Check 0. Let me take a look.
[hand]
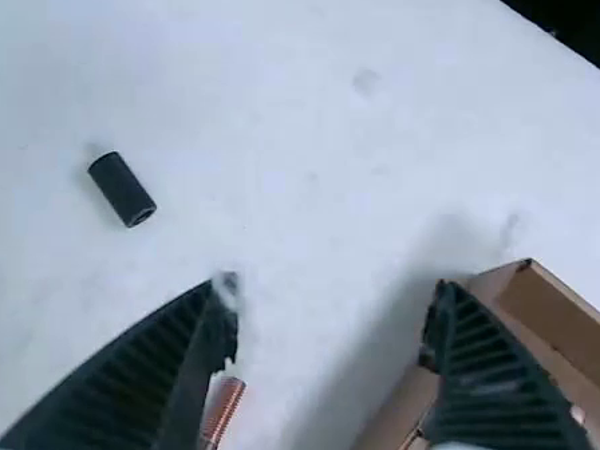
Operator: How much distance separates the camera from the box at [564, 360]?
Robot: About 11.4 inches from the camera.
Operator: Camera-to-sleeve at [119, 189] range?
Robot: 10.5 inches, roughly.
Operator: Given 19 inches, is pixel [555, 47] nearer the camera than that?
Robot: Yep
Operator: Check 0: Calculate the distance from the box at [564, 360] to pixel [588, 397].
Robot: Just about 0.8 inches.
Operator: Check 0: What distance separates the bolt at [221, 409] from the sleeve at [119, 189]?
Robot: They're about 4.2 inches apart.
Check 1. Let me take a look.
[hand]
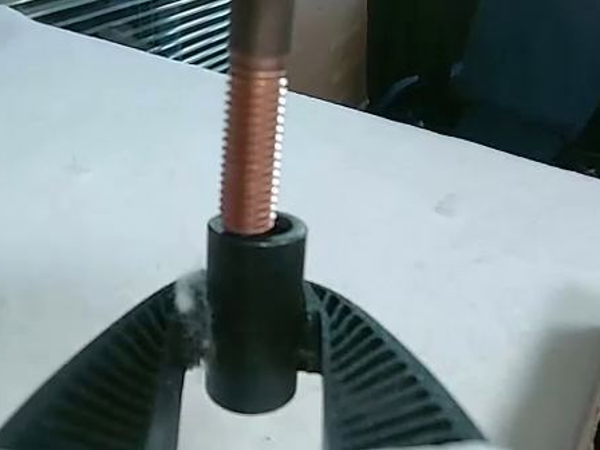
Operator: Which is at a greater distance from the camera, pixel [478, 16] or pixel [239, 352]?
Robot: It would be pixel [478, 16].
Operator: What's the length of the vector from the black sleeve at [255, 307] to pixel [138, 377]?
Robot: About 1.1 inches, straight-line.
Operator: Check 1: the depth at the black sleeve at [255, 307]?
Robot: 4.6 inches from the camera.
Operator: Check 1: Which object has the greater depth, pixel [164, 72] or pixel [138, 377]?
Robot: Pixel [164, 72] is the more distant one.
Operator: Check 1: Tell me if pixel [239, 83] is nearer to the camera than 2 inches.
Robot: Nope
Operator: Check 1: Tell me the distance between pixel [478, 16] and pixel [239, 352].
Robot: Roughly 15.7 inches.
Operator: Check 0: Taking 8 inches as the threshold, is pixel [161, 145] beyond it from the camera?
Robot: Yep
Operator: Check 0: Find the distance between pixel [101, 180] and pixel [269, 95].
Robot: 3.6 inches or so.
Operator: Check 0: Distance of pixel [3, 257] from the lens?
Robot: Roughly 10.5 inches.
